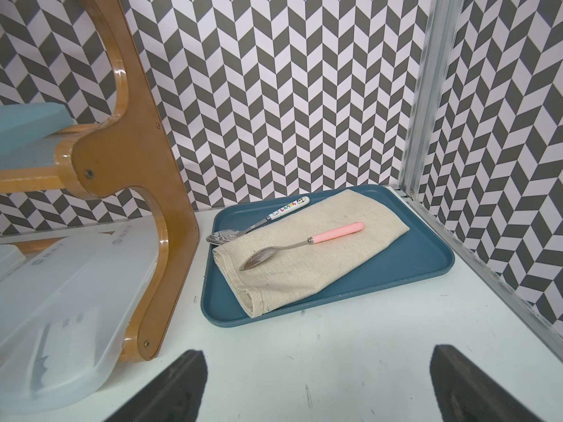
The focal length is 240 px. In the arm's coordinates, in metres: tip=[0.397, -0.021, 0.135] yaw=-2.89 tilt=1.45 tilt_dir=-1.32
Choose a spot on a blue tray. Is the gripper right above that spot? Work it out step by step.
Blue tray: at (423, 270)
Where the gripper would land: below the picture
Offset right in the picture ≈ 0.154 m
Offset up in the picture ≈ 0.165 m
Picture right, in the arm's axes = (cos(yaw), sin(yaw)) = (cos(-2.89), sin(-2.89)) = (-0.969, -0.249)
Picture up, in the arm's axes = (-sin(yaw), cos(yaw)) = (0.249, -0.969)
Move = offset right * picture right + offset up * picture up = 0.154 * (-0.969, -0.249) + 0.165 * (0.249, -0.969) = (-0.108, -0.198) m
Target = tip + move = (0.397, -0.021) + (-0.108, -0.198) = (0.289, -0.219) m
Length of the move = sqrt((-0.108)^2 + (-0.198)^2) = 0.226 m
Lined up (within 0.02 m)? 0.226 >= 0.02, so no
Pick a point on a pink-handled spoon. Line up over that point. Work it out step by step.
Pink-handled spoon: at (336, 232)
Where the gripper would land: below the picture
Offset right in the picture ≈ 0.051 m
Offset up in the picture ≈ 0.220 m
Picture right, in the arm's axes = (cos(yaw), sin(yaw)) = (cos(-2.89), sin(-2.89)) = (-0.969, -0.249)
Picture up, in the arm's axes = (-sin(yaw), cos(yaw)) = (0.249, -0.969)
Move = offset right * picture right + offset up * picture up = 0.051 * (-0.969, -0.249) + 0.220 * (0.249, -0.969) = (0.005, -0.226) m
Target = tip + move = (0.397, -0.021) + (0.005, -0.226) = (0.402, -0.247) m
Length of the move = sqrt(0.005^2 + (-0.226)^2) = 0.226 m
Lined up before moving (within 0.02 m)? 0.226 >= 0.02, so no
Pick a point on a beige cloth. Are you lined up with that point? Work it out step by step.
Beige cloth: at (314, 277)
Where the gripper would land: below the picture
Offset right in the picture ≈ 0.015 m
Offset up in the picture ≈ 0.146 m
Picture right, in the arm's axes = (cos(yaw), sin(yaw)) = (cos(-2.89), sin(-2.89)) = (-0.969, -0.249)
Picture up, in the arm's axes = (-sin(yaw), cos(yaw)) = (0.249, -0.969)
Move = offset right * picture right + offset up * picture up = 0.015 * (-0.969, -0.249) + 0.146 * (0.249, -0.969) = (0.022, -0.145) m
Target = tip + move = (0.397, -0.021) + (0.022, -0.145) = (0.419, -0.166) m
Length of the move = sqrt(0.022^2 + (-0.145)^2) = 0.147 m
Lined up (within 0.02 m)? 0.147 >= 0.02, so no
